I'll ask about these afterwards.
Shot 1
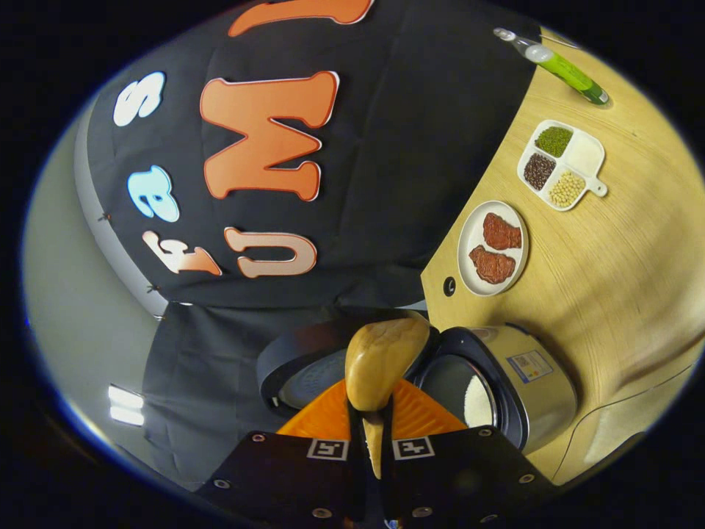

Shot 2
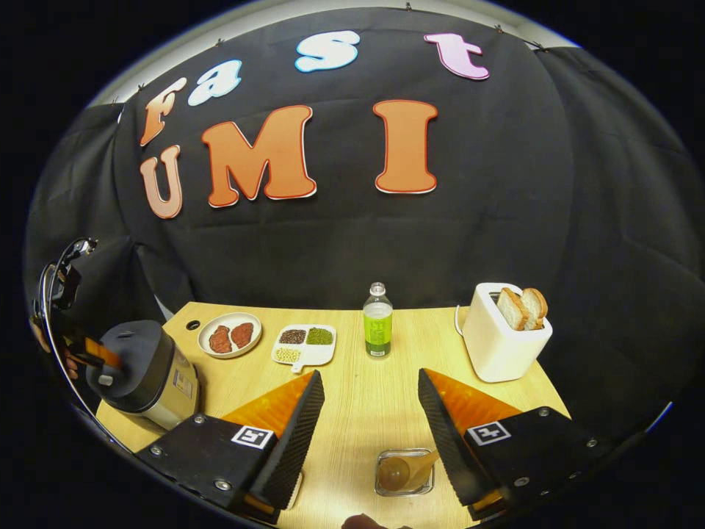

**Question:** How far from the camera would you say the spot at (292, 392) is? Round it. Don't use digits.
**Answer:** eleven centimetres

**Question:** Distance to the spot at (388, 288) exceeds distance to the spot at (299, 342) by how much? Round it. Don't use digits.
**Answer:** sixteen centimetres

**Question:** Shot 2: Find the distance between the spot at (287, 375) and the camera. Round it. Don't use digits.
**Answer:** forty-seven centimetres

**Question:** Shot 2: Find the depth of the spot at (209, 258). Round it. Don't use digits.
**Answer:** seventy-three centimetres

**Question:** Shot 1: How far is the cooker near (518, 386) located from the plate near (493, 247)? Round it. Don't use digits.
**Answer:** thirty-four centimetres

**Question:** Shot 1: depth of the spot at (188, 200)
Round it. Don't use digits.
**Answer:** fifty-seven centimetres

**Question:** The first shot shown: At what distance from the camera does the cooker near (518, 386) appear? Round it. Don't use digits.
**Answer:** sixteen centimetres

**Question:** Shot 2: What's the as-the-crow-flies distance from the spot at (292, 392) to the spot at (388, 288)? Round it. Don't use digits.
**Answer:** sixty-two centimetres

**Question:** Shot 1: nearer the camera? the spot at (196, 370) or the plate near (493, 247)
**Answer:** the plate near (493, 247)

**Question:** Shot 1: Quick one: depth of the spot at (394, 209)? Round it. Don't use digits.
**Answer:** sixty-two centimetres

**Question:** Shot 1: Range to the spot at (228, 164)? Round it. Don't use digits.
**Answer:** forty-eight centimetres

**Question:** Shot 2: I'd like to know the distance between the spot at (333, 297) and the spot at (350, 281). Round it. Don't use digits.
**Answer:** nine centimetres

